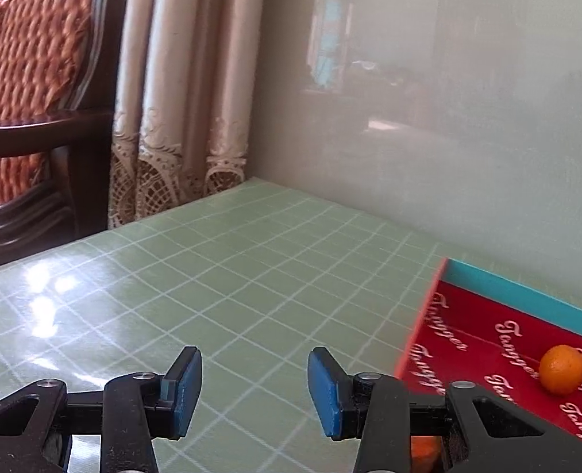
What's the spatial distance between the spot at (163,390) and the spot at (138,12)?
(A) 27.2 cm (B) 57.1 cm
B

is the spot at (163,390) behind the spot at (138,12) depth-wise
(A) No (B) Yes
A

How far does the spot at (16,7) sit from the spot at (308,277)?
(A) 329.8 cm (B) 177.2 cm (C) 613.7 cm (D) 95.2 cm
D

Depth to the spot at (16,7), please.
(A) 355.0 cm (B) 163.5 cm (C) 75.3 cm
C

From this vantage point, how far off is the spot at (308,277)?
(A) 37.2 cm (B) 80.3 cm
A

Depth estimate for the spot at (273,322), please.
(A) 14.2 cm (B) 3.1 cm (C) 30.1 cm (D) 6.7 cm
C

